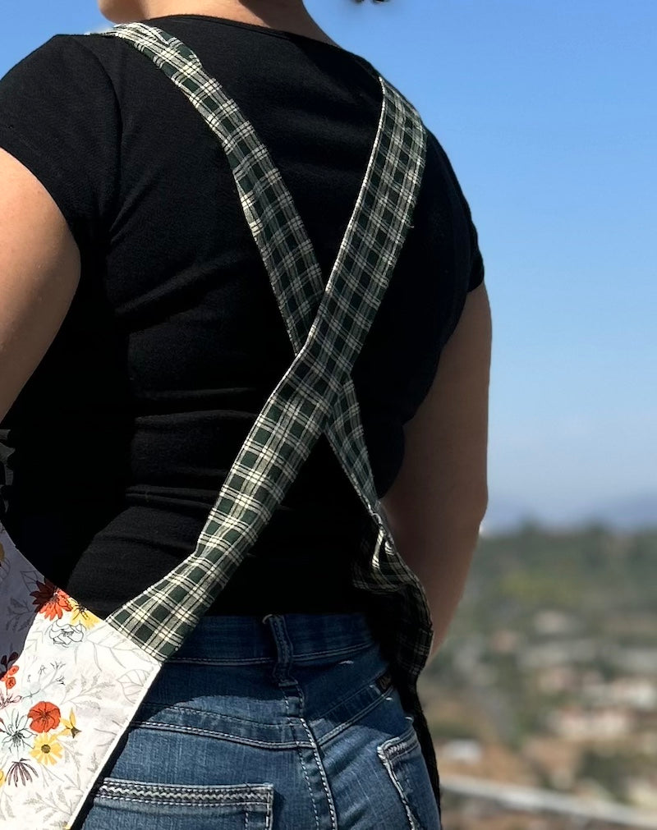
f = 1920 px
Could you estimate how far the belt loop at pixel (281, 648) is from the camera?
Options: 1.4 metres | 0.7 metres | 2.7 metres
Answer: 1.4 metres
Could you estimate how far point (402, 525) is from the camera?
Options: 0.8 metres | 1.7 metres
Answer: 1.7 metres
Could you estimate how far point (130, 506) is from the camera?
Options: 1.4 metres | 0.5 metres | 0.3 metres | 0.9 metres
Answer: 1.4 metres
